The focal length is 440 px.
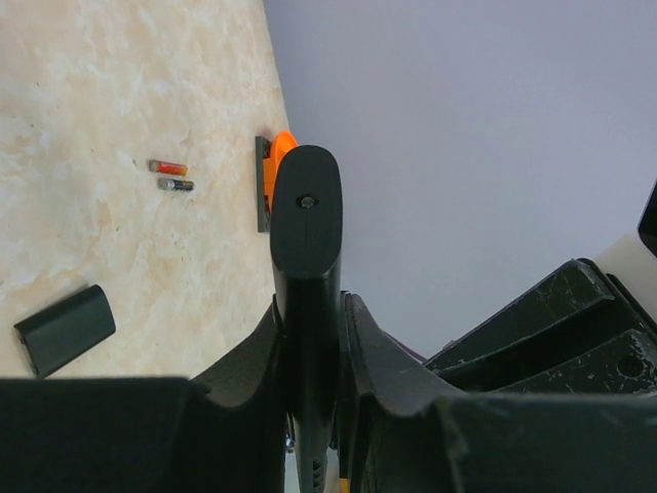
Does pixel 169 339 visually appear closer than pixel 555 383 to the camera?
No

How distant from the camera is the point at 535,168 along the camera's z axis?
704mm

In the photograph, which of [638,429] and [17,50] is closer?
[638,429]

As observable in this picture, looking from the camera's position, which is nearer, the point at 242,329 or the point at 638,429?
the point at 638,429

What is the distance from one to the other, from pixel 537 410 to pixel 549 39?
0.726 meters

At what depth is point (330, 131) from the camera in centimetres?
75.6

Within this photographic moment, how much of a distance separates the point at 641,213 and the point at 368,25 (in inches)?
20.23

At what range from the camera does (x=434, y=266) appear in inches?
32.17

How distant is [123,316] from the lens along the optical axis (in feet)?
1.116

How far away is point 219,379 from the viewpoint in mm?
83

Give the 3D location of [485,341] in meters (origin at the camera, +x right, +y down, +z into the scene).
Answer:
(0.066, 0.040, 0.190)

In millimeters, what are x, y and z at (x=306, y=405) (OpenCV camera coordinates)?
(-6, 40, 112)

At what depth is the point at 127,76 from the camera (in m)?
0.361

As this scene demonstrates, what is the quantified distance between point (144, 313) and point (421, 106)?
0.531 meters

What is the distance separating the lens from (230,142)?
52.2 centimetres

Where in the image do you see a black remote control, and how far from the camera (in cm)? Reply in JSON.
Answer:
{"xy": [68, 331], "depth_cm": 28.5}

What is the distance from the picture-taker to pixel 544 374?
0.174 metres

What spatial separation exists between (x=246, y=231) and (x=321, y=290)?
1.556 ft
